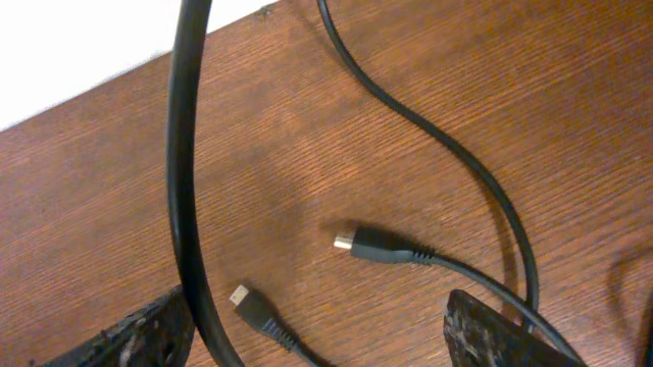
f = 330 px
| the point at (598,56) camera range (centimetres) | 20.5 |
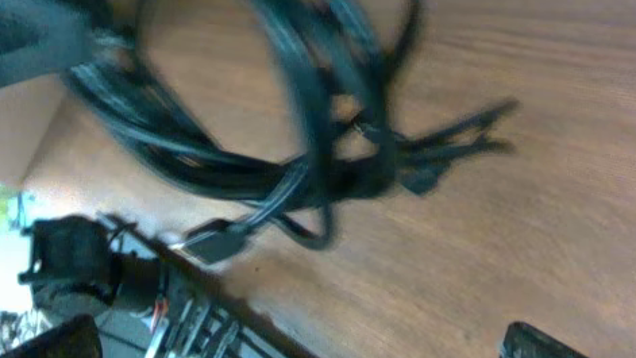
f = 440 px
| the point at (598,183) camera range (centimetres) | 32.4 |
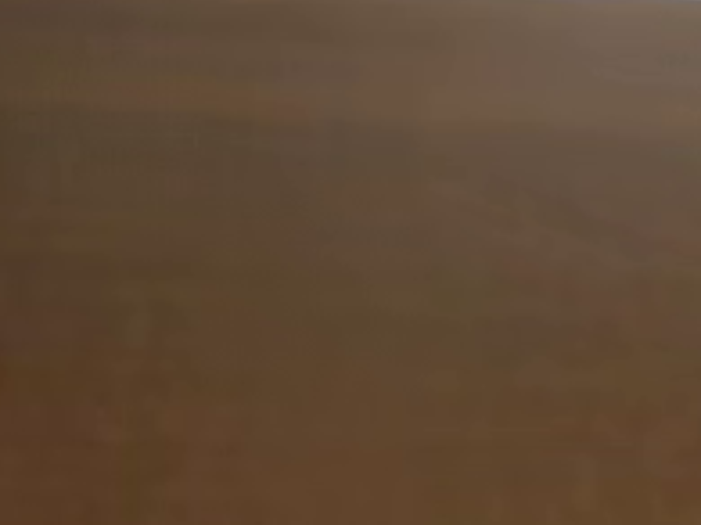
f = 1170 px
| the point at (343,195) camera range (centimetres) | 44.7 |
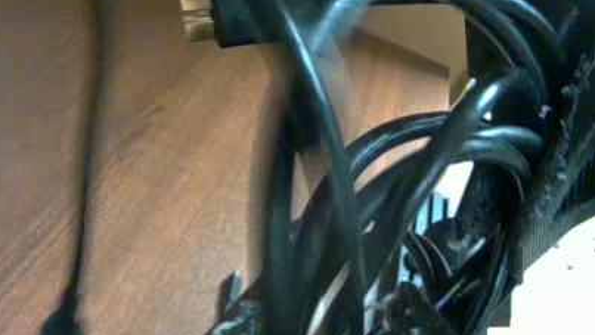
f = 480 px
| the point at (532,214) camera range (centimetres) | 12.9 |
